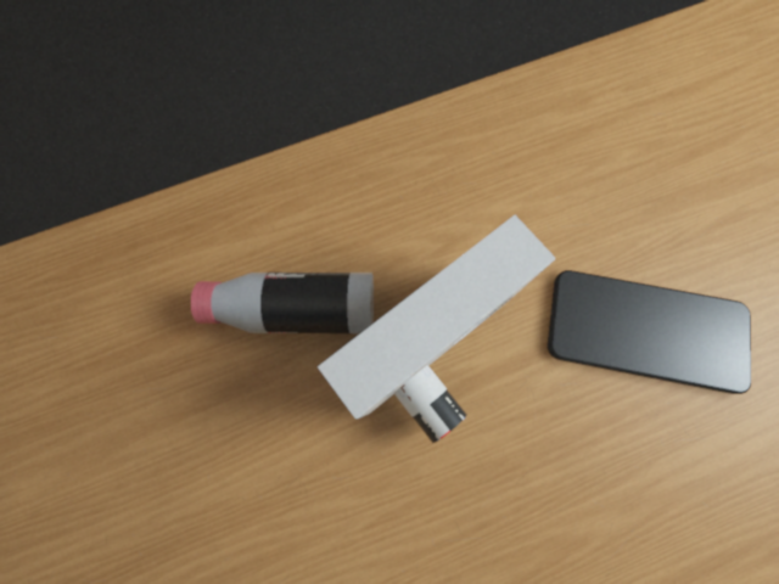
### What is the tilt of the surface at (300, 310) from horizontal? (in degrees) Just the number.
27

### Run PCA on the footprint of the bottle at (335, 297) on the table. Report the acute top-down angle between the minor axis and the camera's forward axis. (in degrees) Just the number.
0

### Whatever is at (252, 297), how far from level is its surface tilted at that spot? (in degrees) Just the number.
4

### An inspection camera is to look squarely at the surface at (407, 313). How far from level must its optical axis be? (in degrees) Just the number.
90

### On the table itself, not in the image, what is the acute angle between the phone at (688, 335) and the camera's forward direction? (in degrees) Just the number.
76

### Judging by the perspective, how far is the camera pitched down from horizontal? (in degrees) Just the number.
76

